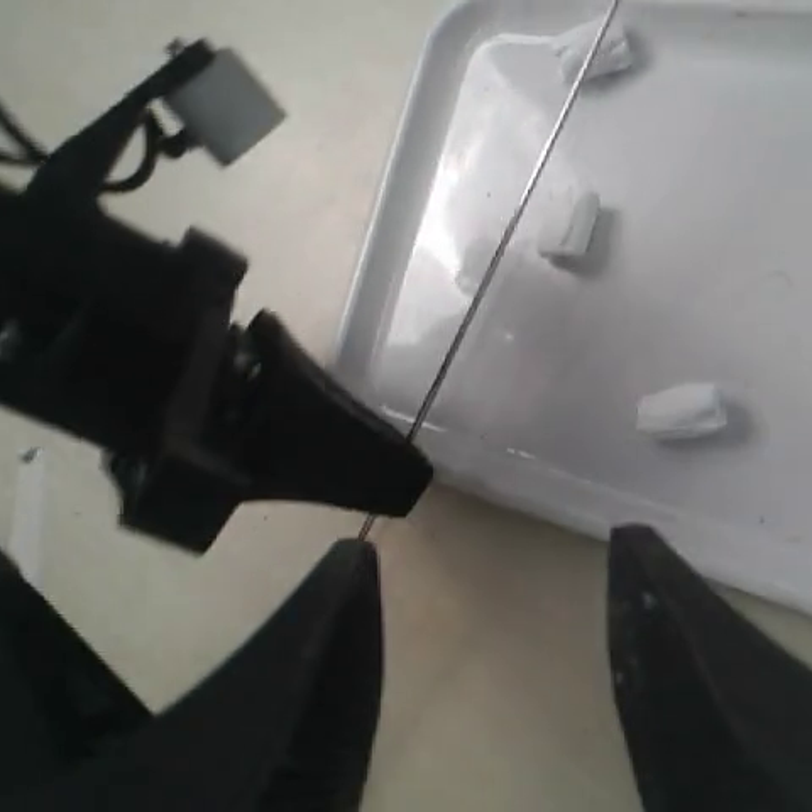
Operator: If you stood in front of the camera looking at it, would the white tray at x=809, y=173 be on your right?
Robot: no
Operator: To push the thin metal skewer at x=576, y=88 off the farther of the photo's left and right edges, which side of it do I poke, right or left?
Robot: right
